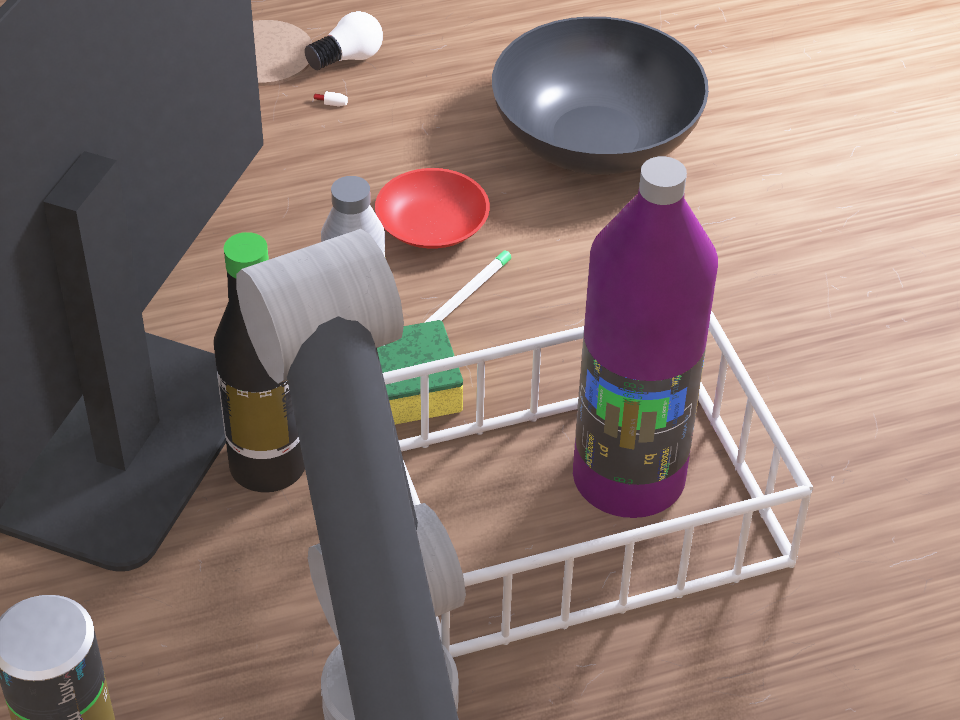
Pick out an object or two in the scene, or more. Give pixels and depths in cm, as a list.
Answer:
- bulb [346,41]: 178.5 cm
- plug [332,99]: 176.4 cm

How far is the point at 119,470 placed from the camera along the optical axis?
1459 mm

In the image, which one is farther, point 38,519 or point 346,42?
point 346,42

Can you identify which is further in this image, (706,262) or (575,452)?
(575,452)

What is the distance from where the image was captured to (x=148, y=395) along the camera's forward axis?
1459 millimetres

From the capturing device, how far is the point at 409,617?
104.1 cm

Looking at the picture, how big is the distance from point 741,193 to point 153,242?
54.4 centimetres

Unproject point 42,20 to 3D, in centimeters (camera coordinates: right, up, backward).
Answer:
(-27.6, 21.4, -120.2)

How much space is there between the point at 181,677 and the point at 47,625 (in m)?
0.146

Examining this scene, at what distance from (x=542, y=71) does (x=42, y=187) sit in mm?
633

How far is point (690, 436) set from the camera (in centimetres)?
141.7

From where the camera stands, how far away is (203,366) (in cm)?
153.4

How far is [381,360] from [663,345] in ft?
0.927

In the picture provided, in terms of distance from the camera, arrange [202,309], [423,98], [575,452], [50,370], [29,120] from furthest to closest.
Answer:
[423,98]
[202,309]
[575,452]
[50,370]
[29,120]

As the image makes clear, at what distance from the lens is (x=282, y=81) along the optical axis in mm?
1794

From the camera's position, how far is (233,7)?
1.470 meters

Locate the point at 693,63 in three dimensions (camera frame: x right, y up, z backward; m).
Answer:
(0.194, 0.269, -1.729)

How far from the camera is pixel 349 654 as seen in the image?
1.043m
